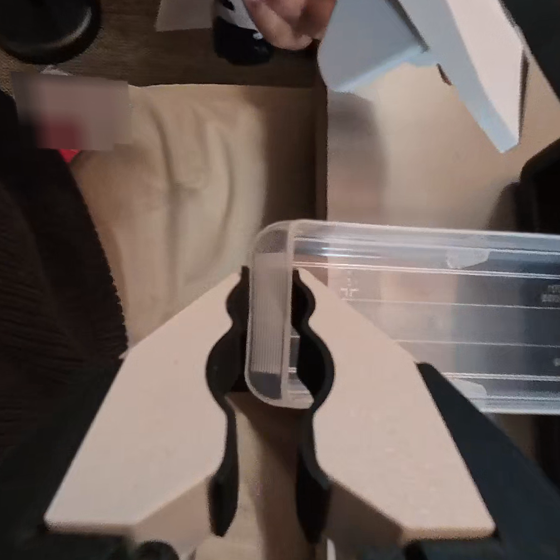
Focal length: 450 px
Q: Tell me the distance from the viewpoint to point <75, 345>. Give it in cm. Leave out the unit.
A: 24.4
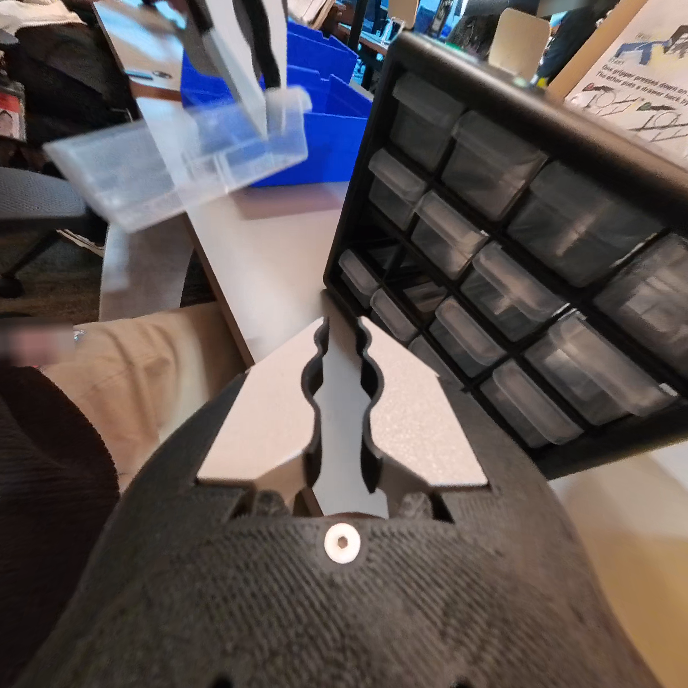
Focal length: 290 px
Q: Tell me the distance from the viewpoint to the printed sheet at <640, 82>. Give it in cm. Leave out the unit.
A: 30.0
